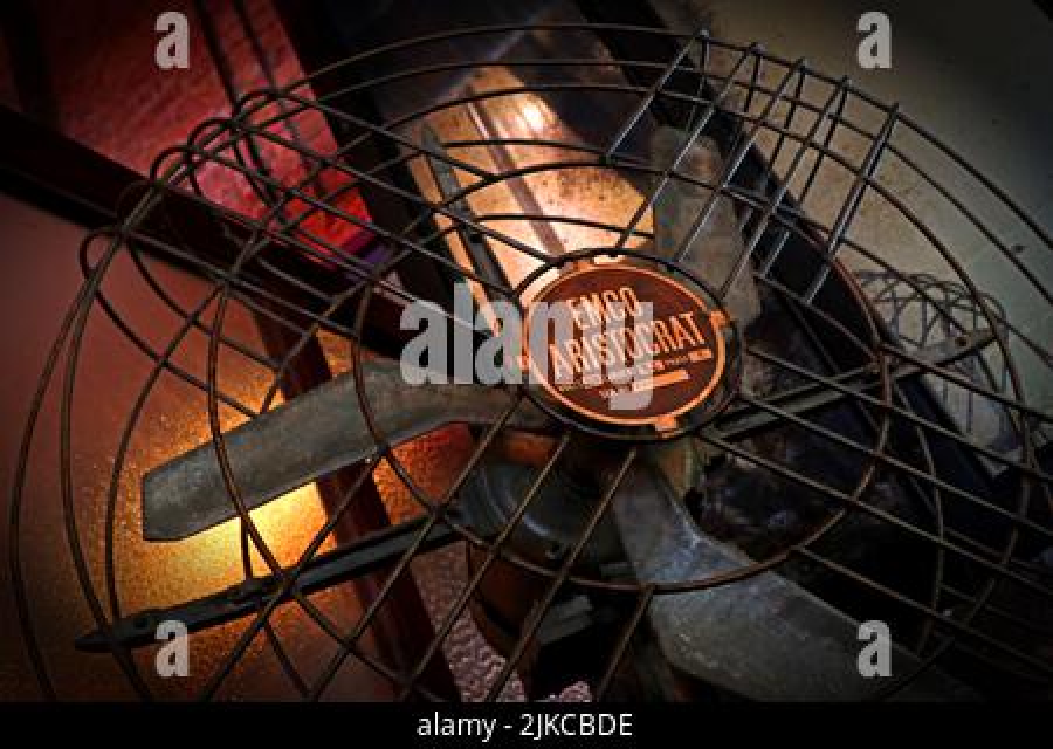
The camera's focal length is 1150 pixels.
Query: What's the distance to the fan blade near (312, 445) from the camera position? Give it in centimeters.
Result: Roughly 47.9 cm.
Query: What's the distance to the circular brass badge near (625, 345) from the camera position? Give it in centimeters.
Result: Roughly 47.6 cm.
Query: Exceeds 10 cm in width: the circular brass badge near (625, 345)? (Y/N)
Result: N.
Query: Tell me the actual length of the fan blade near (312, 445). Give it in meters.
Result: Roughly 0.155 m.
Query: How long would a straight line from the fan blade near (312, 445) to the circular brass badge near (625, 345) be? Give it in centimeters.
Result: Roughly 13.6 cm.
